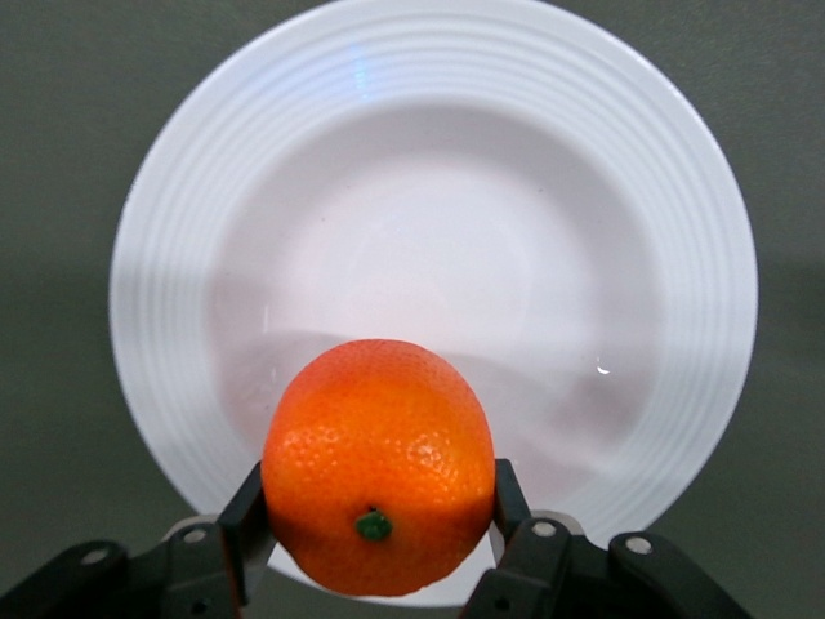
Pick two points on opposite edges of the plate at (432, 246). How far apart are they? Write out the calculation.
Actual size ≈ 22.0 cm
Edges: (116, 237), (756, 287)
Size in pixels = √((756 − 116)² + (287 − 237)²) = 642 px
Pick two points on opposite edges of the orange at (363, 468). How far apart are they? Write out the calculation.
Actual size ≈ 6.2 cm
Edges: (261, 468), (494, 468)
Size in pixels = 494 − 261 = 233 px
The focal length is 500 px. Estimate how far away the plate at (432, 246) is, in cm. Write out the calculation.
Distance from the camera = focal length × actual size ÷ size in pixels = 500 × 22.0 ÷ 642 = 17.1 cm
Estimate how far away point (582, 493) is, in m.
0.194
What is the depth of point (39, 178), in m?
0.189
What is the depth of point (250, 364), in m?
0.187
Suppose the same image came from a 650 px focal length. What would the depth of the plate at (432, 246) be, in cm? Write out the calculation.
Distance from the camera = focal length × actual size ÷ size in pixels = 650 × 22.0 ÷ 642 = 22.3 cm
